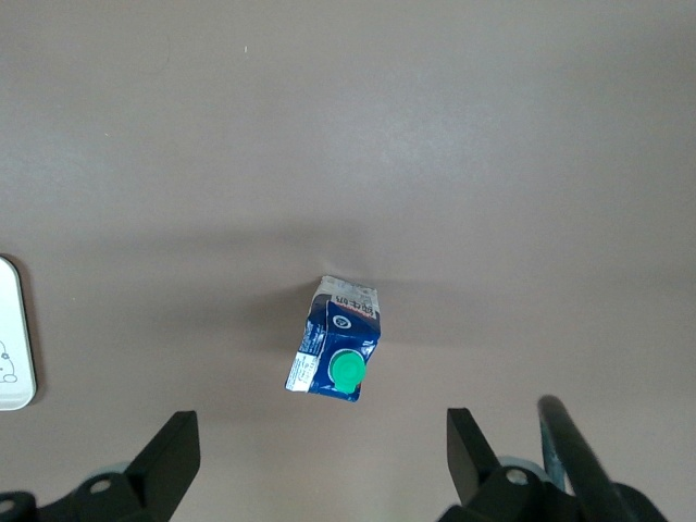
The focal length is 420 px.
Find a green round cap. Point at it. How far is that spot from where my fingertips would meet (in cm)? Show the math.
Where the fingertips would meet: at (322, 416), depth ≈ 16.4 cm
Green round cap: at (346, 367), depth ≈ 36.9 cm
Ahead = object depth - fingertip depth = 36.9 - 16.4 = 20.5 cm
Right of the fingertips ≈ 0.7 cm
Down from the fingertips ≈ 3.2 cm
Straight-line distance = sqrt(ahead^2 + right^2 + down^2) = sqrt(20.5^2 + 0.7^2 + 3.2^2) = 20.8 cm
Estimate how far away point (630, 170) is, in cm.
54.1
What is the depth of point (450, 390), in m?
0.599
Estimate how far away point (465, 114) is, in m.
0.526
